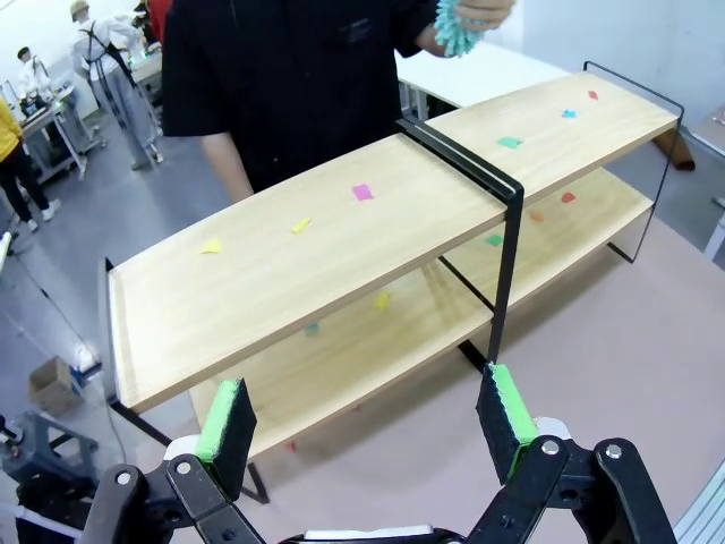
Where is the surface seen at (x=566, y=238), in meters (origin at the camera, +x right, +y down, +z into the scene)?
(0.315, -0.061, 0.579)

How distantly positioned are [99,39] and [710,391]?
3.883m

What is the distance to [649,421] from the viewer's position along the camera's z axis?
1.680 feet

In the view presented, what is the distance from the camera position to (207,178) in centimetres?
295.1

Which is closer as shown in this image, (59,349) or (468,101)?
(468,101)

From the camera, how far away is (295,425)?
457 millimetres

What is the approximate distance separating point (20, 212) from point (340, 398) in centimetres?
450.3

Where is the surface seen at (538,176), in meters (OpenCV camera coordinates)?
(0.190, -0.110, 0.406)

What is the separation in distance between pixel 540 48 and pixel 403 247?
200.7cm

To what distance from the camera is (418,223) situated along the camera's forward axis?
0.384 meters

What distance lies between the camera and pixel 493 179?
38.3cm

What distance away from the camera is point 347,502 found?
53.1cm

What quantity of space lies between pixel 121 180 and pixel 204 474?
4019mm

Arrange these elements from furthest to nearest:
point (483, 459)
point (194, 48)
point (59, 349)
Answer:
1. point (59, 349)
2. point (194, 48)
3. point (483, 459)

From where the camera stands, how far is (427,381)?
0.641 meters

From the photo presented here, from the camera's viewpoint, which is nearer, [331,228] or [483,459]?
[331,228]

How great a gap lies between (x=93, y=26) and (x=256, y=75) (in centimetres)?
299.2

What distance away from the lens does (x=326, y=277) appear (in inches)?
14.14

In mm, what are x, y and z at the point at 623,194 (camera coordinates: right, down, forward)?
(466, -149, 621)

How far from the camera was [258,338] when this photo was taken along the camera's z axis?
1.074 ft

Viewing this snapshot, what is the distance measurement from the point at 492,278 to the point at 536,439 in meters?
0.479

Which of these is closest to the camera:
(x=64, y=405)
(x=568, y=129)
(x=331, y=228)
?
(x=331, y=228)

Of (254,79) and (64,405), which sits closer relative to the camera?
(254,79)
